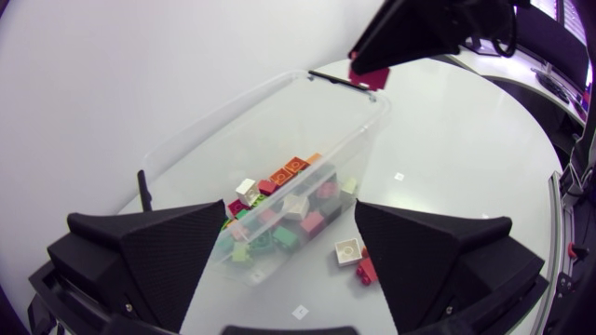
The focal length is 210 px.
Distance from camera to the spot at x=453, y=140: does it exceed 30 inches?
No.

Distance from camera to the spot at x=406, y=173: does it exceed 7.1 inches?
Yes.

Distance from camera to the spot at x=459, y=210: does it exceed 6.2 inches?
Yes.

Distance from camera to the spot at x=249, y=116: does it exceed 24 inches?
No.

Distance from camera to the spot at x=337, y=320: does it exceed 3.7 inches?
Yes.

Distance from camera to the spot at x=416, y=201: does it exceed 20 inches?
No.

